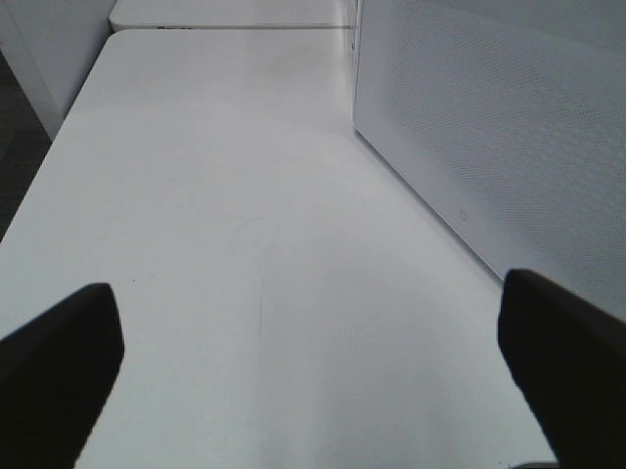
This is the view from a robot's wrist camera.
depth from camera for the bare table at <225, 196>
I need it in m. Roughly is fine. 0.49
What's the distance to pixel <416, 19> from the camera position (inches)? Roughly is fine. 15
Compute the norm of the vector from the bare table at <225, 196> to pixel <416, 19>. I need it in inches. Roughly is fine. 10
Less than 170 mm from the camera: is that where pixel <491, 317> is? No.
